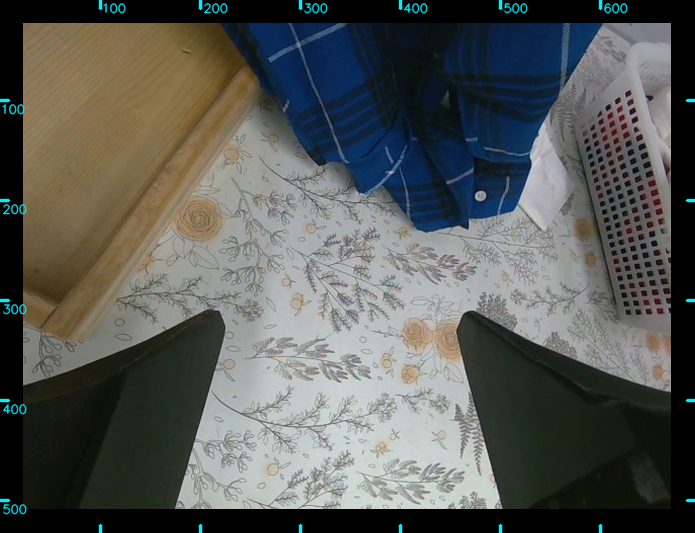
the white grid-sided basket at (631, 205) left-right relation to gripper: Right.
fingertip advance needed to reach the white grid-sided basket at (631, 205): 10.2 inches.
